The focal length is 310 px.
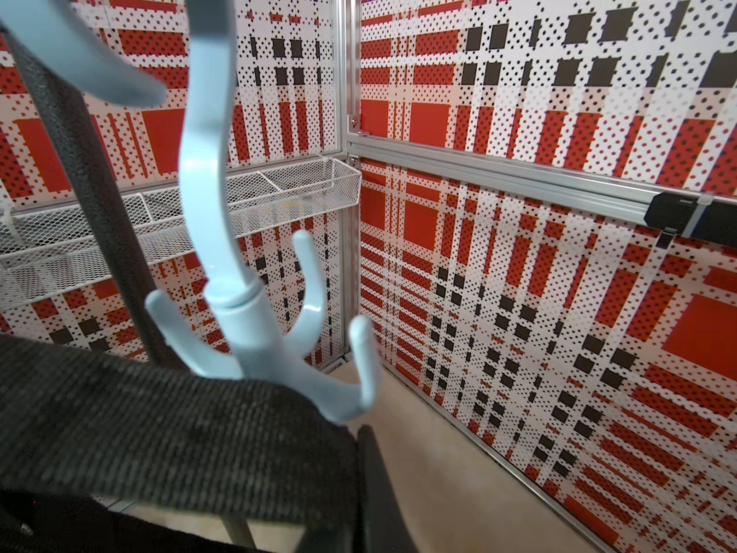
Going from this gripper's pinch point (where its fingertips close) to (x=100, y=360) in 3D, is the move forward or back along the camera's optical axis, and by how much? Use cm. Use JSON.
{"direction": "back", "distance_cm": 3.4}

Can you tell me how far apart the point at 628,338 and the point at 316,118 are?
20.65 inches

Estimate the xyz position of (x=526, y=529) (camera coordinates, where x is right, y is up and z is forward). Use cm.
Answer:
(23.1, -34.9, 48.2)

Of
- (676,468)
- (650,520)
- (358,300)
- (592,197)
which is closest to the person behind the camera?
(592,197)

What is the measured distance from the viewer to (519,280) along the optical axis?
1.476ft

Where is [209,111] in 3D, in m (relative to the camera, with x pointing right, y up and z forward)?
(-0.031, 0.030, 0.058)

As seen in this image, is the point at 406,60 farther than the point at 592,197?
Yes

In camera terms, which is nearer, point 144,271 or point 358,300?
point 144,271

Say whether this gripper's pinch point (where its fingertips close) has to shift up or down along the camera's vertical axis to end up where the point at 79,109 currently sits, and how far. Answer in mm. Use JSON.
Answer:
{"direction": "up", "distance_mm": 111}

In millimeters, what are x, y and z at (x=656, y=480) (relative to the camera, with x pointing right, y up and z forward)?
(361, -240, 424)

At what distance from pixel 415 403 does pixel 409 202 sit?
0.380 m

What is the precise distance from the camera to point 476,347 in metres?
0.554

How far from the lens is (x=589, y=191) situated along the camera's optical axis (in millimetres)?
324

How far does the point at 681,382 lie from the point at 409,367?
43.5 cm

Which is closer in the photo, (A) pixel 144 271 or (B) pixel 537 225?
(A) pixel 144 271

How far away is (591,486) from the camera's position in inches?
19.60

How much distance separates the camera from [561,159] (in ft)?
1.173

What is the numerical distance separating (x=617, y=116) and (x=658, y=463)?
0.391m

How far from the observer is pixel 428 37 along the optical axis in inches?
16.25

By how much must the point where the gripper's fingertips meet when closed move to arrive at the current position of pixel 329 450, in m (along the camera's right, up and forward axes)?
(-0.002, 0.012, -0.025)

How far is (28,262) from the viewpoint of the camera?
0.271 meters

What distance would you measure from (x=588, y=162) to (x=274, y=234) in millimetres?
460

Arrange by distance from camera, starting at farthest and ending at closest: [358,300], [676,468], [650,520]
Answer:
[358,300], [650,520], [676,468]

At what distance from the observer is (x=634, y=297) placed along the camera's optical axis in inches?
14.29

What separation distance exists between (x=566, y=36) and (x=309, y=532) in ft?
1.386

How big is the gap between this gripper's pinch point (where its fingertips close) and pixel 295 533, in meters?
0.478

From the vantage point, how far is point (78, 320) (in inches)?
15.25
